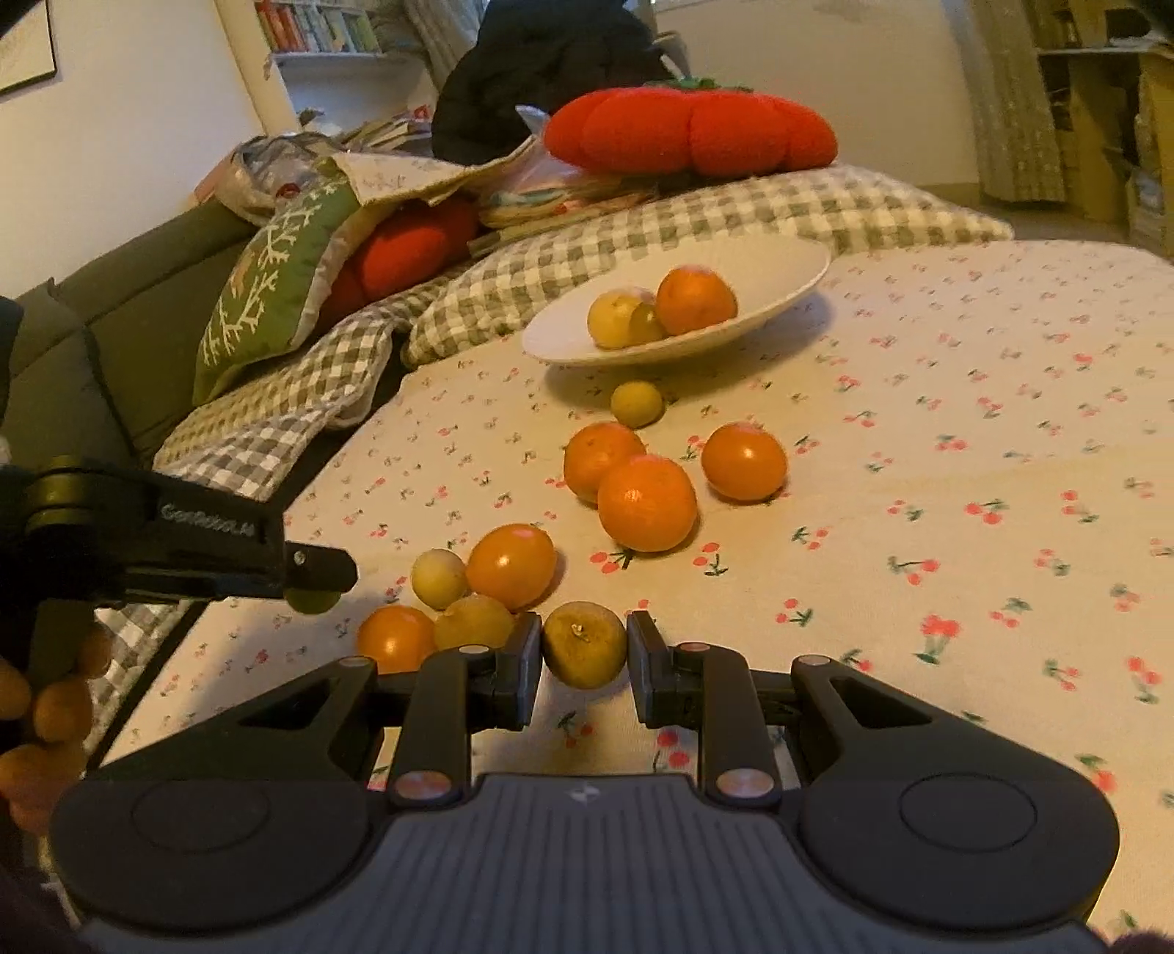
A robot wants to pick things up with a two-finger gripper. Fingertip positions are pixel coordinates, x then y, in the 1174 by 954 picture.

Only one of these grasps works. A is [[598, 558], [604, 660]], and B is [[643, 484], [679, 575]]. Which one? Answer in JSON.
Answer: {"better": "B", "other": "misses"}

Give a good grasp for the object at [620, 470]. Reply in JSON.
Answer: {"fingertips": [[590, 531], [711, 546]]}

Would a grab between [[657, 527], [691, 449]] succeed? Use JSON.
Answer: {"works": false, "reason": "misses"}

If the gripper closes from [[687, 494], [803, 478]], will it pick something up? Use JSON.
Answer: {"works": false, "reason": "blocked"}

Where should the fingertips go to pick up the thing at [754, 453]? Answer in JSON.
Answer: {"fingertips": [[669, 470], [839, 495]]}

